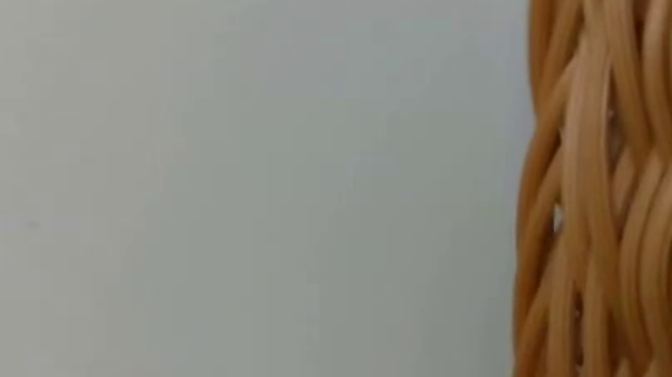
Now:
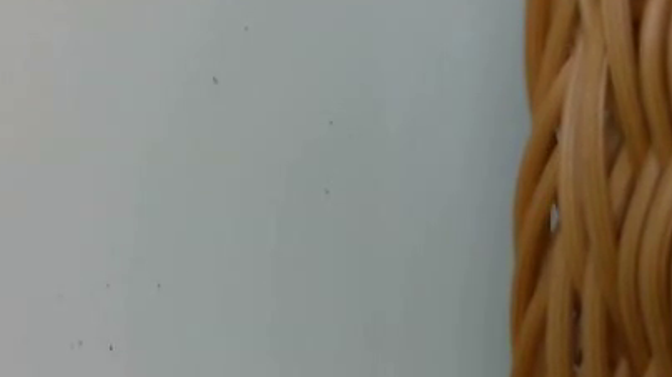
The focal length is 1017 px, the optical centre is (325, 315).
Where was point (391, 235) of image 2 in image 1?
[381, 143]
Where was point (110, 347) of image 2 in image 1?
[60, 235]
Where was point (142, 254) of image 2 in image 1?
[98, 136]
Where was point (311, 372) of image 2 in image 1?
[287, 286]
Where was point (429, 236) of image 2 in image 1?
[424, 149]
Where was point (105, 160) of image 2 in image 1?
[60, 27]
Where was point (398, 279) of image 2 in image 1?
[387, 193]
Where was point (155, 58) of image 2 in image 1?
out of view
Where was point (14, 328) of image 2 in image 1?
out of view
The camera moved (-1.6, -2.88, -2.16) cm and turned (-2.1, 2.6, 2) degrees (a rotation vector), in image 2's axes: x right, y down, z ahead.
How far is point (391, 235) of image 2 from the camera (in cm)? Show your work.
Match in image 1: (381, 143)
Lens distortion: small
Without the rotation = (381, 143) rotated by (2.1, -2.6, -2) degrees = (328, 104)
Disparity in y = 104 - 235 = -131 px
Pixels from centre = 104 - 315 = -211 px
Depth = (focal length * move down - pixels from centre * move ahead) / disparity = (1017 * (-2.88) - (-211) * (-2.16)) / (-131) = (-2928.96 - 455.76) / (-131) = -3384.72 / (-131) = 25.8 cm
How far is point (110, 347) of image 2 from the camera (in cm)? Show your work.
Match in image 1: (60, 235)
Lens distortion: small
Without the rotation = (60, 235) rotated by (2.1, -2.6, -2) degrees = (6, 206)
Disparity in y = 206 - 347 = -141 px
Pixels from centre = 206 - 315 = -109 px
Depth = (focal length * move down - pixels from centre * move ahead) / disparity = (1017 * (-2.88) - (-109) * (-2.16)) / (-141) = (-2928.96 - 235.44) / (-141) = -3164.4 / (-141) = 22.4 cm
